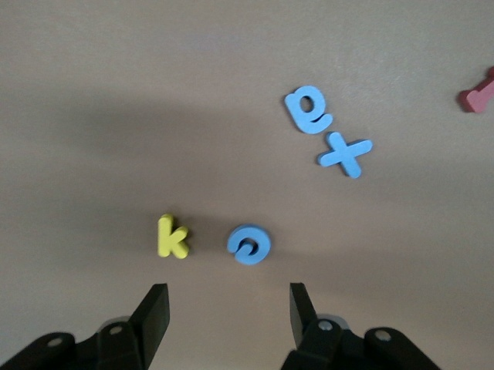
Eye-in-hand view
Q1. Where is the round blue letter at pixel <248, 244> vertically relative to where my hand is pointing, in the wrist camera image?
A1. 7 mm up

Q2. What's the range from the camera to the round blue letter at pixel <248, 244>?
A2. 230 mm

